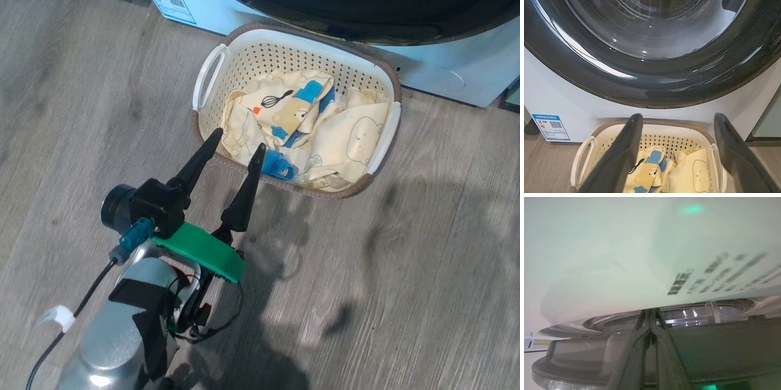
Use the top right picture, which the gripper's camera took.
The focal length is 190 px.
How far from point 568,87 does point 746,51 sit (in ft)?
1.218

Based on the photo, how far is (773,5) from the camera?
0.811 ft

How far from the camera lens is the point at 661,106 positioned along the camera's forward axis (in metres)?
0.389

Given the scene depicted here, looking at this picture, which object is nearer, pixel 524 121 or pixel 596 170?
pixel 596 170

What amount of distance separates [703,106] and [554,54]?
1.069 feet

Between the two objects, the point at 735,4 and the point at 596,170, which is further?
the point at 735,4

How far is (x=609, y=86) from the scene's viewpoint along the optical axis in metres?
0.370

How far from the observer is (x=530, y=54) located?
377mm

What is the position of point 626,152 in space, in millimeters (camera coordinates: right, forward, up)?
(-11, 81, -23)

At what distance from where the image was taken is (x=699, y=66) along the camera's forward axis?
0.334 metres

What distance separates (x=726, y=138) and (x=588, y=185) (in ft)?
0.184

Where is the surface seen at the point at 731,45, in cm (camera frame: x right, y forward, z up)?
(13.4, 30.0, 8.7)

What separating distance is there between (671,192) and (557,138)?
1.206 feet

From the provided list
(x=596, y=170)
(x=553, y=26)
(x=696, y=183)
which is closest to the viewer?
(x=596, y=170)

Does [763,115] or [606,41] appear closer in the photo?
[606,41]

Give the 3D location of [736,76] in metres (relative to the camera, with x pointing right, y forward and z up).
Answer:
(0.153, 0.322, 0.036)

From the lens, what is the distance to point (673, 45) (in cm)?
34.4

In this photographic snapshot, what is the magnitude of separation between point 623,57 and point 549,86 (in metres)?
0.191

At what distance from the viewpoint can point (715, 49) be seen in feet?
1.025

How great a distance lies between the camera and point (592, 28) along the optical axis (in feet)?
1.124

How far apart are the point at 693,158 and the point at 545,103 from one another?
373mm

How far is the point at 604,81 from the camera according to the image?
14.36 inches

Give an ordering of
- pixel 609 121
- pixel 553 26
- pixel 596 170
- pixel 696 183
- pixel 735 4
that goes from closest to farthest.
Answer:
pixel 596 170, pixel 735 4, pixel 553 26, pixel 696 183, pixel 609 121
